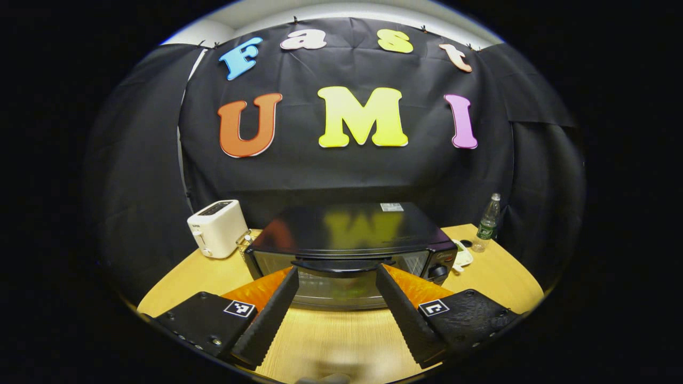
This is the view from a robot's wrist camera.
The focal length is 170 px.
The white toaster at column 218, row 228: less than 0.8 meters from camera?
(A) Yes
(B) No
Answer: (A) Yes
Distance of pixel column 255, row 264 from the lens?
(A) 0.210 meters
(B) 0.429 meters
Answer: (A) 0.210 meters
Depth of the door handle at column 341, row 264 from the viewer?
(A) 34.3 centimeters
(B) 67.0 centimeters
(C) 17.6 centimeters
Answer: (C) 17.6 centimeters
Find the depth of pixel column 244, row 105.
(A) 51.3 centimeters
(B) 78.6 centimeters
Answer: (A) 51.3 centimeters
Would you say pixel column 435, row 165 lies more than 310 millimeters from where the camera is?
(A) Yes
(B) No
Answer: (A) Yes
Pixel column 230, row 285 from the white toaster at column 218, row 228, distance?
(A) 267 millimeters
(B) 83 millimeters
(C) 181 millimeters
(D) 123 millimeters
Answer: (C) 181 millimeters
